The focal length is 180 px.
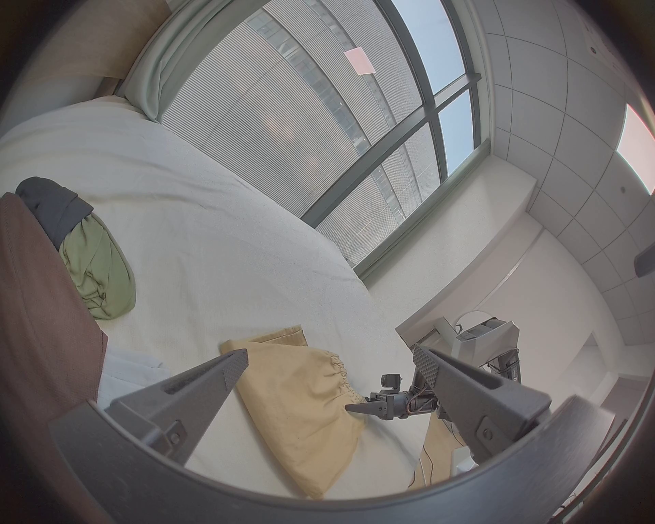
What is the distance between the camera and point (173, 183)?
0.373 m

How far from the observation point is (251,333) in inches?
11.50

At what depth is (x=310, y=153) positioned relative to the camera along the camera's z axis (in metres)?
1.170

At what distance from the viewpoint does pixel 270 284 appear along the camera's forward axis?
0.450 meters

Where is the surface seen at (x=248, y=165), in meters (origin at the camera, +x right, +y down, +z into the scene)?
(-0.515, -0.631, 1.008)

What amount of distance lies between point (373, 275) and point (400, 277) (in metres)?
0.333

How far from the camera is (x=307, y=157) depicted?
3.870ft

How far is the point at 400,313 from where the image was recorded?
193.0 centimetres

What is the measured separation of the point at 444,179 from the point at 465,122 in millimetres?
808

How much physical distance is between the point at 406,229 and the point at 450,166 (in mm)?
1121

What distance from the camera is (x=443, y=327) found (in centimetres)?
195.5

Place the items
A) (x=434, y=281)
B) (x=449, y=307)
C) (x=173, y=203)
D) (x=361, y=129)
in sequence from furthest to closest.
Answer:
(x=449, y=307) → (x=434, y=281) → (x=361, y=129) → (x=173, y=203)

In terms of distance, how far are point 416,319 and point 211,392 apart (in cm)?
259.3

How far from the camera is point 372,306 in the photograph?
111.4 cm

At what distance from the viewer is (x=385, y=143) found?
1283 mm

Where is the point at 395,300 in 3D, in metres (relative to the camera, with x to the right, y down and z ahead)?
(0.808, 0.450, 1.986)

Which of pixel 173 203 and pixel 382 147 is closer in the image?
pixel 173 203

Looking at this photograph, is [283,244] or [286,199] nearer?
[283,244]

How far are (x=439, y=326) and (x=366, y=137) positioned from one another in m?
2.311

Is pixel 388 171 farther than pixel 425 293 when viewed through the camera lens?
No

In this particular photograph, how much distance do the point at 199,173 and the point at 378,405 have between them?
868 mm

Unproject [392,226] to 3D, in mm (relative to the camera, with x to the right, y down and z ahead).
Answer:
(792, -445, 2060)

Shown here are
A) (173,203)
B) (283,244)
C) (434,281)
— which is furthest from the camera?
(434,281)
